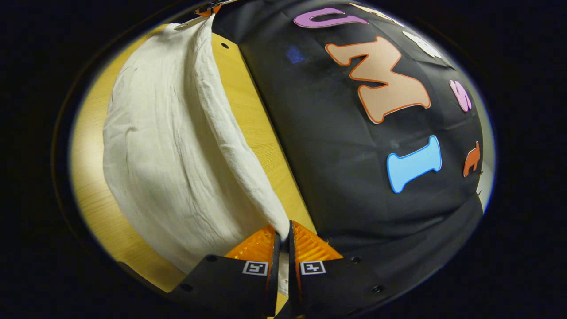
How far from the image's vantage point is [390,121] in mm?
354

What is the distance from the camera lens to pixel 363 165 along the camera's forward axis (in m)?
0.426

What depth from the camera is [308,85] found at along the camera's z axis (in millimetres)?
444

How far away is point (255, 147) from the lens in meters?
0.390

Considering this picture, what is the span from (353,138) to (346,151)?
0.183 feet

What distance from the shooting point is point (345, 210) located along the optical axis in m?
0.487

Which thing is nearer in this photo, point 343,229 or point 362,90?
point 362,90

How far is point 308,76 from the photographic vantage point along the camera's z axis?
17.15 inches

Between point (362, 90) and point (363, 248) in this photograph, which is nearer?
point (362, 90)

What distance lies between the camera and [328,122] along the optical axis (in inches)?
17.35

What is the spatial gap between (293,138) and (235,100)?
0.250 metres

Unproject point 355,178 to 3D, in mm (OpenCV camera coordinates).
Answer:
(244, 62, 446)

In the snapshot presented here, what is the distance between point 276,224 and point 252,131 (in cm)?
34.7

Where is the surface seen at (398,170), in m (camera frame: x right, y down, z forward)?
(0.405, 0.031, 0.384)

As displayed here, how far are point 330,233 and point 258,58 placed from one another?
974 millimetres

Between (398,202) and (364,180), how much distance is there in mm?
211

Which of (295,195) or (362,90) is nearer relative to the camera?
(362,90)

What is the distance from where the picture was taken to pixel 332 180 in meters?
0.478

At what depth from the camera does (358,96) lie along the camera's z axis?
377 mm

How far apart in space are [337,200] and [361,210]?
112 millimetres

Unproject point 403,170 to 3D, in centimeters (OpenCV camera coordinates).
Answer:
(42.9, 3.2, 37.7)
